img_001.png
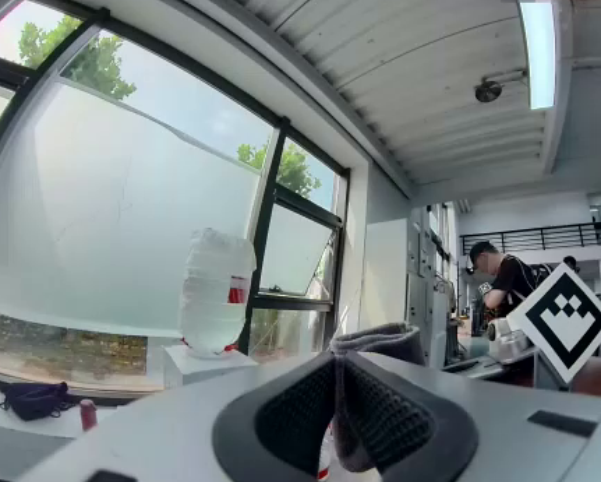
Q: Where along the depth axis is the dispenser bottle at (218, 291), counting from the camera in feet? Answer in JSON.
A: {"estimate_ft": 2.4}
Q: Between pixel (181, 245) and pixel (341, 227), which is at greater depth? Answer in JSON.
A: {"estimate": "pixel (341, 227)"}
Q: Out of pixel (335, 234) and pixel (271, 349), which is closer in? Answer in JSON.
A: {"estimate": "pixel (271, 349)"}
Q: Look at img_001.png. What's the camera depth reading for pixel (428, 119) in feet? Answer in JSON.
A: {"estimate_ft": 5.3}
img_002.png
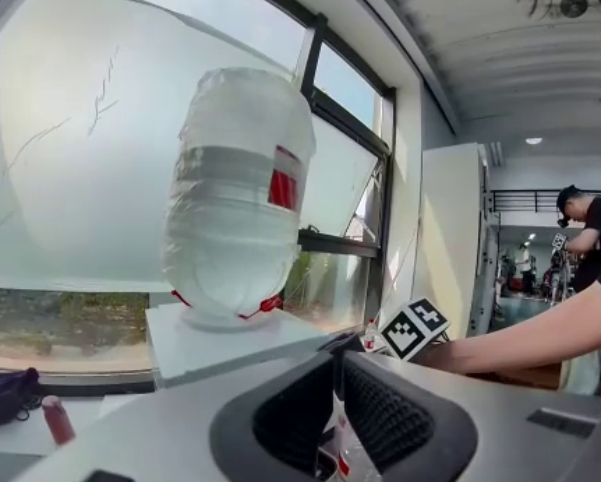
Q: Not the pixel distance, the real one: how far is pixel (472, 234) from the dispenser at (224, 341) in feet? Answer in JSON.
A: {"estimate_ft": 4.5}
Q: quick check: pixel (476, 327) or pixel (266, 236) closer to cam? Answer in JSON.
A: {"estimate": "pixel (266, 236)"}
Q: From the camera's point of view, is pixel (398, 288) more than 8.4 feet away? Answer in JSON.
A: {"estimate": false}
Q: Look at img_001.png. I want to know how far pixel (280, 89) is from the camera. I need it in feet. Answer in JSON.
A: {"estimate_ft": 4.8}
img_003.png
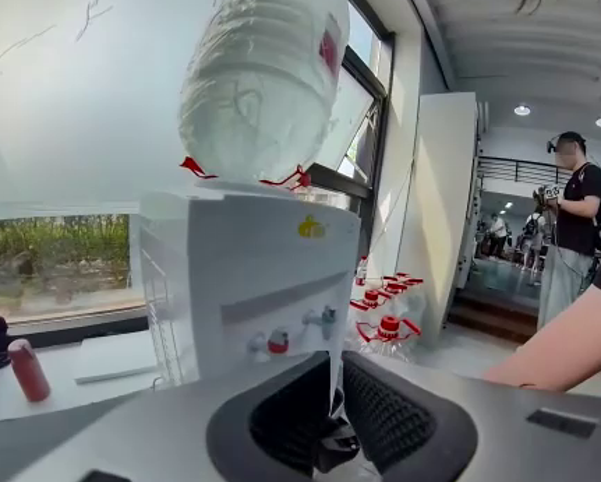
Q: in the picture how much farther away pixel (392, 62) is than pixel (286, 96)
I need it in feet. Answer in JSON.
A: {"estimate_ft": 3.5}
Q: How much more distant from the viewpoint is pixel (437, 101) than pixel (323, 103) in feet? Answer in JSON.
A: {"estimate_ft": 2.7}
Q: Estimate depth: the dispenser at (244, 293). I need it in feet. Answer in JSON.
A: {"estimate_ft": 0.7}
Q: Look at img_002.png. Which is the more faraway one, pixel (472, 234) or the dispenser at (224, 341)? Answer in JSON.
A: {"estimate": "pixel (472, 234)"}
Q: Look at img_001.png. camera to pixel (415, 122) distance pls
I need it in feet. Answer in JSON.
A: {"estimate_ft": 5.6}
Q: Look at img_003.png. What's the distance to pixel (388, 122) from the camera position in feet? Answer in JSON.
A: {"estimate_ft": 4.6}
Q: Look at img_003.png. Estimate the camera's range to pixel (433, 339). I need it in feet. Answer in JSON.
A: {"estimate_ft": 4.0}
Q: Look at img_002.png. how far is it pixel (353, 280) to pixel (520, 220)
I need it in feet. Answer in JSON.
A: {"estimate_ft": 20.1}
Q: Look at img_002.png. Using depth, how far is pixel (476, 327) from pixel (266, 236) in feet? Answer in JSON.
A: {"estimate_ft": 4.8}
